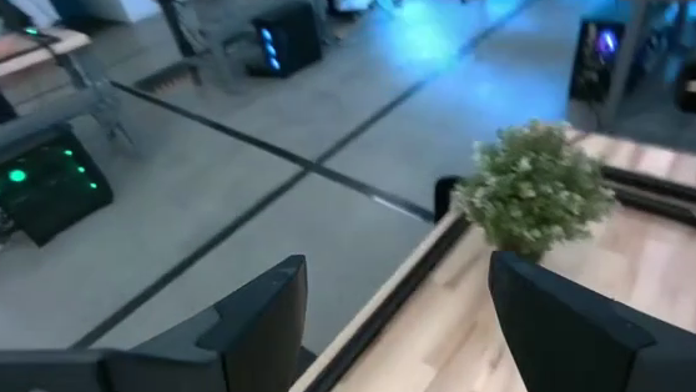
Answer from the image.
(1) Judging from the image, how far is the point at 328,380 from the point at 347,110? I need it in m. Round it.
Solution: About 2.4 metres.
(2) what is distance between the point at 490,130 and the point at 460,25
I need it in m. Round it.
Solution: About 1.7 metres.
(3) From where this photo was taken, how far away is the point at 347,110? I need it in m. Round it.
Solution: About 2.8 metres.
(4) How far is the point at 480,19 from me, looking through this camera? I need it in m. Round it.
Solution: About 3.7 metres.
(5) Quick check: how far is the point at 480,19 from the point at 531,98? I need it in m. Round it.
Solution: About 1.5 metres.
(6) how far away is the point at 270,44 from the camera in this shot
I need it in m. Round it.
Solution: About 3.2 metres.
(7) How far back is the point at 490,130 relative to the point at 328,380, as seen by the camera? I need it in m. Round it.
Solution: About 1.8 metres.
